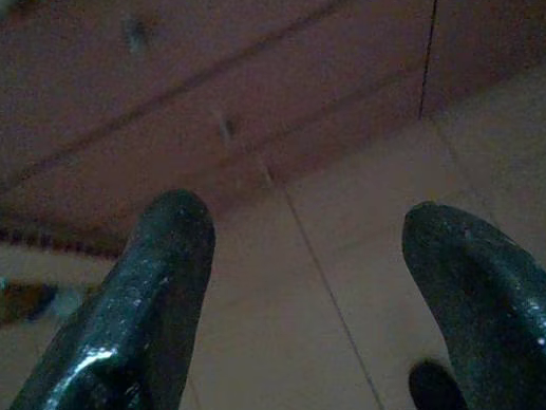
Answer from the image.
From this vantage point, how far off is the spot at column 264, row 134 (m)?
Approximately 0.529 m
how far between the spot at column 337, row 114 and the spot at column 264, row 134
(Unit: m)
Approximately 0.107 m
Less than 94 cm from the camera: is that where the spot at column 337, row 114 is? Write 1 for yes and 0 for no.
1
